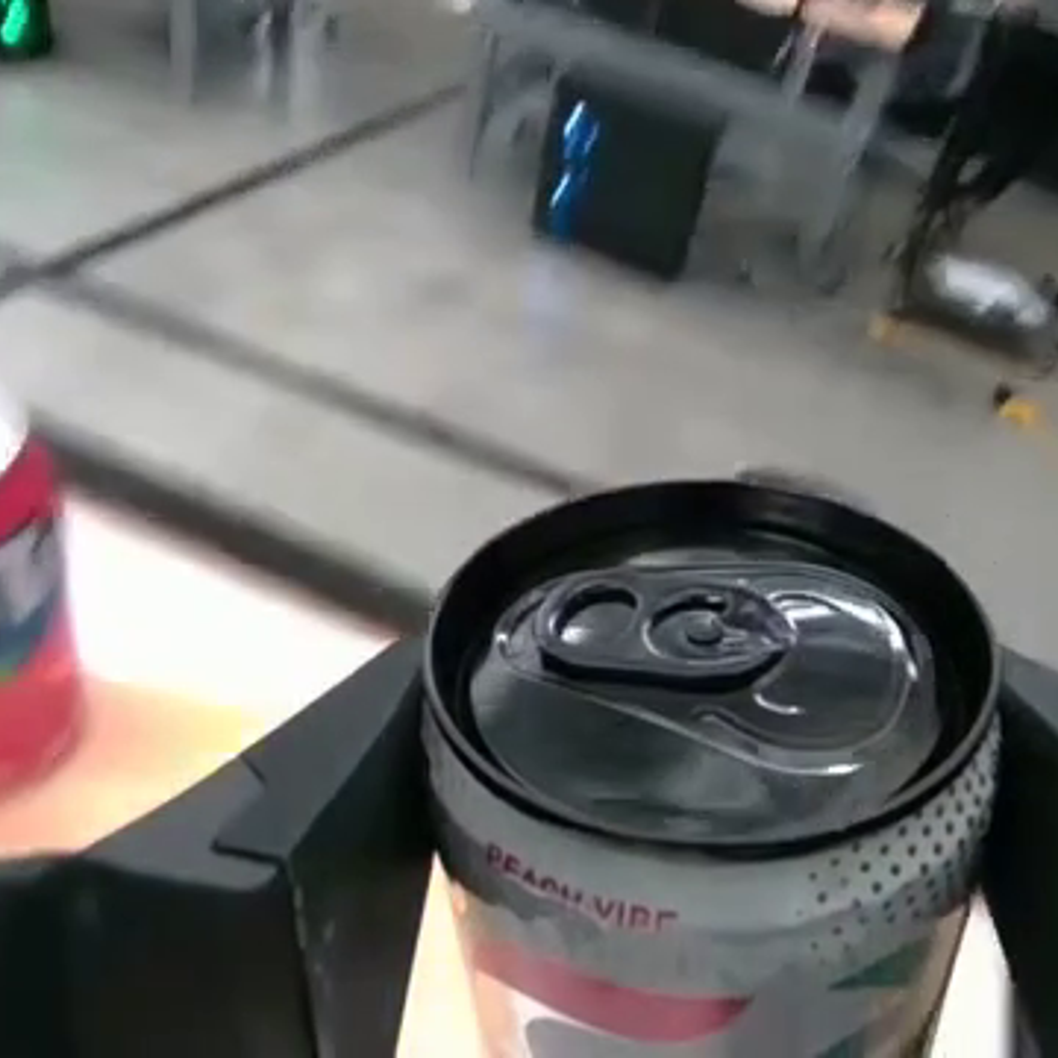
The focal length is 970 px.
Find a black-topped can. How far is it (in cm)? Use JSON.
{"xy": [712, 665], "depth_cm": 8.9}
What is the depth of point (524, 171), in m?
3.410
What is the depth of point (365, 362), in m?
2.257
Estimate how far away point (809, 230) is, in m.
3.200
